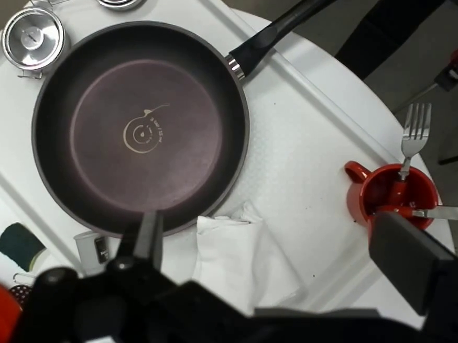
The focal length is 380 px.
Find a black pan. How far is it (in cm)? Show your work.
Location: (144, 130)
Endpoints: (91, 35), (248, 127)
Size in the image = sqrt((248 - 91)^2 + (127 - 35)^2) = 182 px
True size ≈ 27.6 cm
Distance = focal length * true size / size in the image = 380 * 27.6 / 182 = 57.6 cm
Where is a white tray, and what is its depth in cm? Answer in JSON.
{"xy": [297, 164], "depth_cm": 57.5}
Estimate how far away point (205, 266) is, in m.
0.541
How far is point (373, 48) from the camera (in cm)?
69.2
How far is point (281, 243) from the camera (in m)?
0.570
